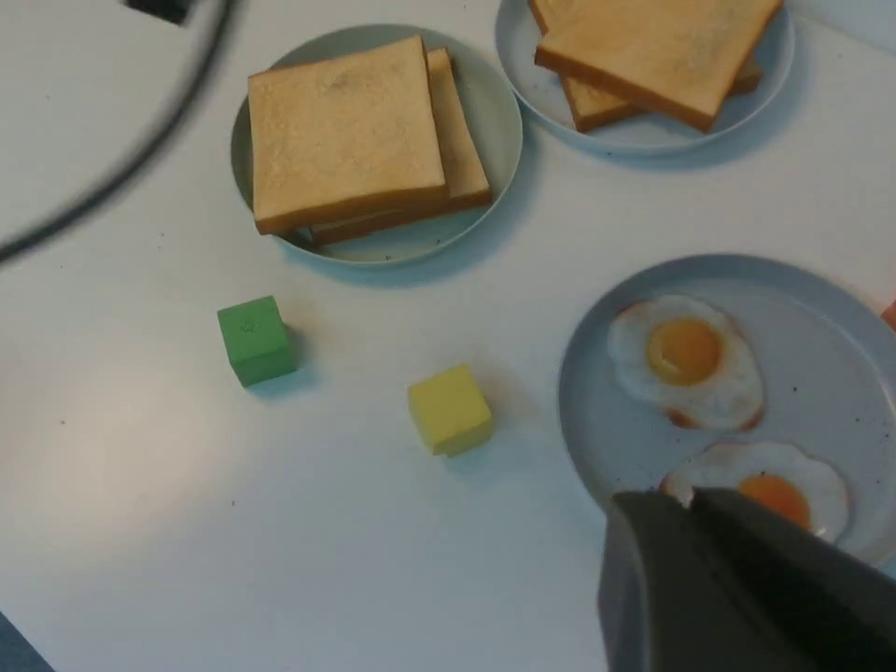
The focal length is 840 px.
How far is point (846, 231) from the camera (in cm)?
49.8
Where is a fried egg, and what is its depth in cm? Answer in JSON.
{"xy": [679, 353], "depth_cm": 46.4}
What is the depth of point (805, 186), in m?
0.514
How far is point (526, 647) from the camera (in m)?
0.423
